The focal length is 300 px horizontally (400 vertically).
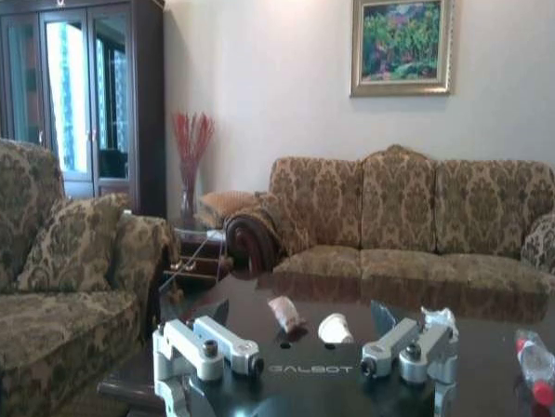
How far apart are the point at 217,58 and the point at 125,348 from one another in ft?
7.249

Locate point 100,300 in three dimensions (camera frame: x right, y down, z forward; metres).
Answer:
(-0.740, 0.287, 1.278)

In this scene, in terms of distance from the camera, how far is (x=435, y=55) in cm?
245.2

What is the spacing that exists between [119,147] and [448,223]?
2784 mm

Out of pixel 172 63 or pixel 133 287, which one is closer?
pixel 133 287

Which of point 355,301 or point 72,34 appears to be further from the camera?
point 72,34

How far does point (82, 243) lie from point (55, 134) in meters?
2.030

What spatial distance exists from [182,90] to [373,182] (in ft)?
6.383

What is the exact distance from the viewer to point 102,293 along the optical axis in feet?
4.398

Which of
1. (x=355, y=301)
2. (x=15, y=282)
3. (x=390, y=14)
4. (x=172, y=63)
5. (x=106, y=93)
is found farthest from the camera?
(x=172, y=63)

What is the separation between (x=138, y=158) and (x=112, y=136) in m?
0.328

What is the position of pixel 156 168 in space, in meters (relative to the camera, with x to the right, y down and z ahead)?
(-1.163, -0.286, 2.927)

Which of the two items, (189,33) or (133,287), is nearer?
(133,287)

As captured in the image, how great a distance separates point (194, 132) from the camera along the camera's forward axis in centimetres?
290.4

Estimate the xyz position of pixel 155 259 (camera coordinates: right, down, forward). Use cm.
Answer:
(-59.4, 18.4, 148.3)

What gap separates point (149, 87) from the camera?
2.796 m

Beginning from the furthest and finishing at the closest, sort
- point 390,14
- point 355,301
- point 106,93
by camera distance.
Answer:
point 106,93 → point 390,14 → point 355,301

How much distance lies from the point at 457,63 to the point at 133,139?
9.136ft

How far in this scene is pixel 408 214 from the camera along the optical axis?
224.8 cm

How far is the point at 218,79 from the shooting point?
290.9 cm

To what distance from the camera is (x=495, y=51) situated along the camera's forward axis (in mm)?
2362

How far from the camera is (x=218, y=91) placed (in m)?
2.917

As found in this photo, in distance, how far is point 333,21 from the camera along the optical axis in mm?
2628
